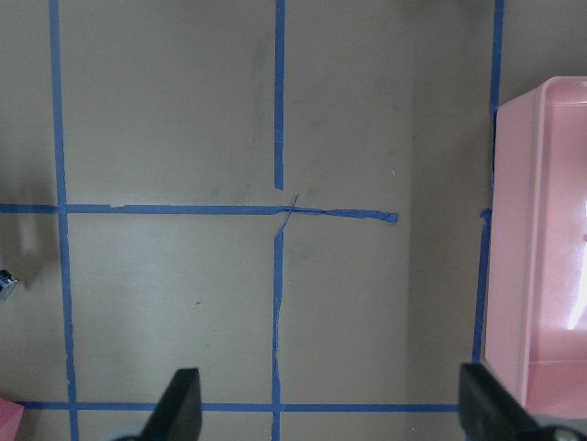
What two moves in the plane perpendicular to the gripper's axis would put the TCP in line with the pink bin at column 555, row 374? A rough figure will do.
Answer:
Shift 28 cm right and 15 cm down.
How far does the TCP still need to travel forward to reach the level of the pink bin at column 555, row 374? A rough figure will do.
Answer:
31 cm.
